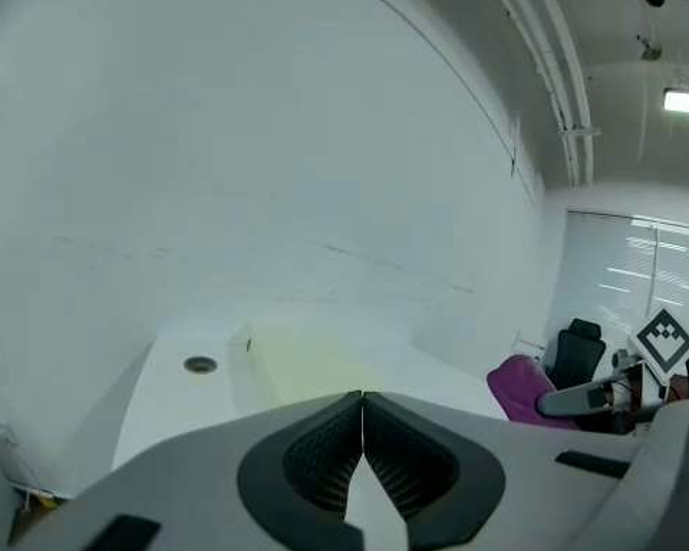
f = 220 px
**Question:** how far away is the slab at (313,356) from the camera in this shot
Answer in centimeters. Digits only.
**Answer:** 49

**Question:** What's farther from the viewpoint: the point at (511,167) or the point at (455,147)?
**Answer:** point at (511,167)

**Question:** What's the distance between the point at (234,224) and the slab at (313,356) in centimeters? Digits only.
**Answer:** 37

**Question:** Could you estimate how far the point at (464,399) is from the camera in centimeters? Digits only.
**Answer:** 48

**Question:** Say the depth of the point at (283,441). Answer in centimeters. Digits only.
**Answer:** 6

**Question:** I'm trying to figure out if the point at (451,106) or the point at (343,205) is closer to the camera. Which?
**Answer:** point at (343,205)

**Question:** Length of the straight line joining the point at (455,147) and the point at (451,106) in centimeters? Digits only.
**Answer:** 22

